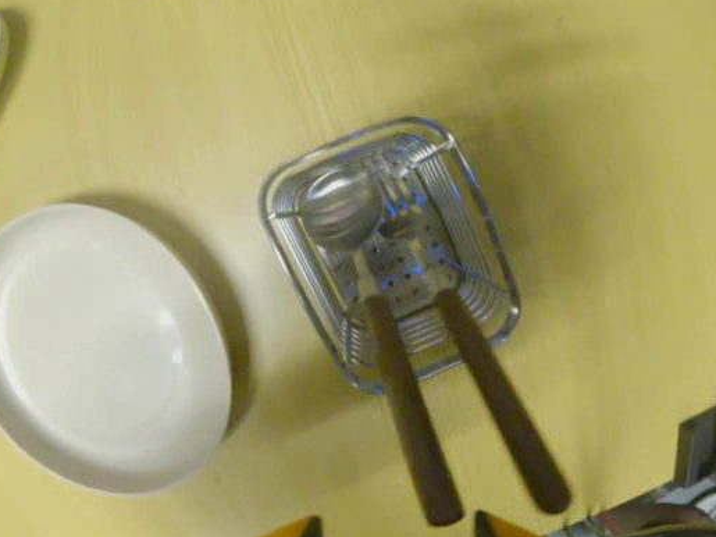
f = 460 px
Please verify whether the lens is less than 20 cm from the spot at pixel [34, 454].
no
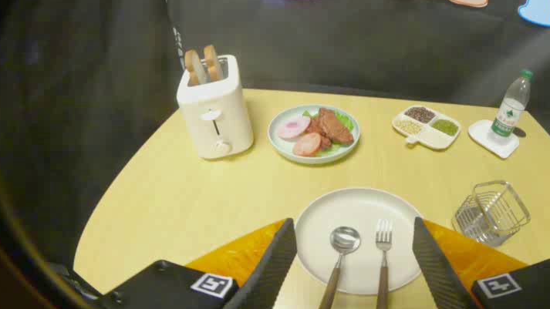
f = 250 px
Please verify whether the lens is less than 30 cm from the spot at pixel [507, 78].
no
